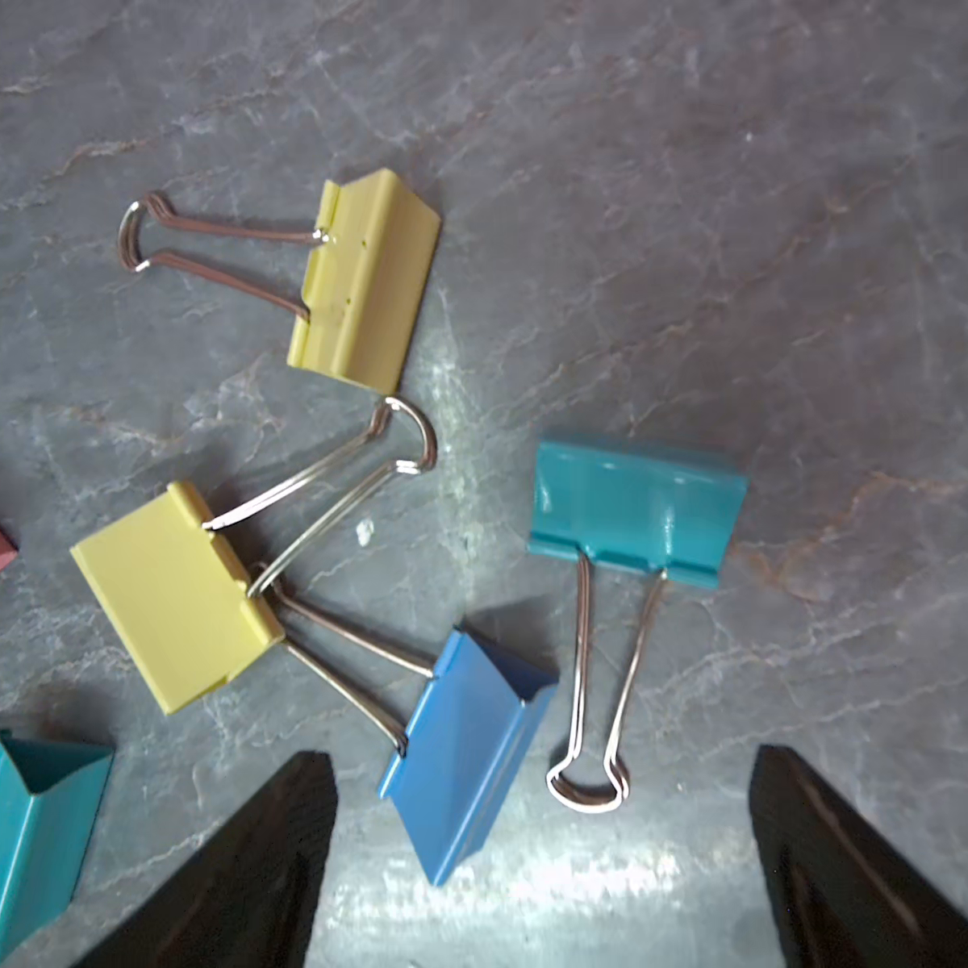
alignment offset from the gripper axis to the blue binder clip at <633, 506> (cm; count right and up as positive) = 2.4, 2.2
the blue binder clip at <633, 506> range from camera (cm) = 13.5
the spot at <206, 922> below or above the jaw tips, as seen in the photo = below
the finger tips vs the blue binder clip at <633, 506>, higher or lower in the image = lower
